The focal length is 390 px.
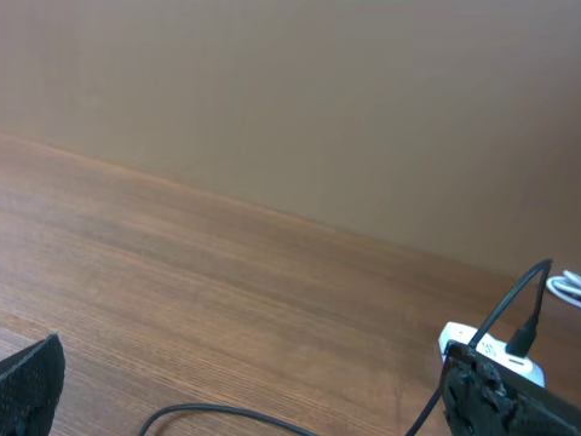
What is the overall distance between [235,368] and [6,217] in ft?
1.088

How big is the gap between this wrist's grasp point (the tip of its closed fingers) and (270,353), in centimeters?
27.0

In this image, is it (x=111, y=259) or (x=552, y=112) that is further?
(x=552, y=112)

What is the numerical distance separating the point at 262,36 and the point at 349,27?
0.117m

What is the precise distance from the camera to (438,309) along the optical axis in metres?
0.484

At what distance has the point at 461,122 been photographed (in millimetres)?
542

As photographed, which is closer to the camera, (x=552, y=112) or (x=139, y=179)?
(x=552, y=112)

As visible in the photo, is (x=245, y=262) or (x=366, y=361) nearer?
(x=366, y=361)

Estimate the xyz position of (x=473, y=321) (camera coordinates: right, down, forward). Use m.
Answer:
(0.213, 0.121, 0.479)

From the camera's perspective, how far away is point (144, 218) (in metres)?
0.506

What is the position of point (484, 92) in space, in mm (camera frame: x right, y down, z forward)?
(247, -161, 525)

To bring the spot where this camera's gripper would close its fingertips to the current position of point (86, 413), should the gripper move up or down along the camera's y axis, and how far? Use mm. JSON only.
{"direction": "down", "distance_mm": 99}

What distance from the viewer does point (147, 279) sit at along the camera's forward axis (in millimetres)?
397

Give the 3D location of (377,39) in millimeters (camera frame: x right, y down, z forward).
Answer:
(111, -232, 519)

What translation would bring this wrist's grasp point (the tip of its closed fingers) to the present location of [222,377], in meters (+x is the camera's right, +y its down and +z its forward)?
(-0.046, 0.094, 0.218)

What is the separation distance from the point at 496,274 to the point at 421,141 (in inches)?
9.14

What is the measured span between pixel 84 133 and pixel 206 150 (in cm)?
22.0

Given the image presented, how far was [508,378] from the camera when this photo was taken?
0.254ft

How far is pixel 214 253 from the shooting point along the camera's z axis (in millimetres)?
473

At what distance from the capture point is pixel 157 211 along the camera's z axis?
53.2cm

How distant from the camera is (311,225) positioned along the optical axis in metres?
0.609

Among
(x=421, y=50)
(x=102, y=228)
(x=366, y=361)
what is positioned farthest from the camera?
(x=421, y=50)

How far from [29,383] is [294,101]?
1.743ft

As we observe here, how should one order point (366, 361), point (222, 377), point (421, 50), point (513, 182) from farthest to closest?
point (513, 182)
point (421, 50)
point (366, 361)
point (222, 377)

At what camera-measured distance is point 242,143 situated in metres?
0.600

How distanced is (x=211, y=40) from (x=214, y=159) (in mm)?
173

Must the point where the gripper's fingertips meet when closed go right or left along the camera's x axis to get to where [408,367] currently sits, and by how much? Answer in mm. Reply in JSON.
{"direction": "right", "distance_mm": 119}
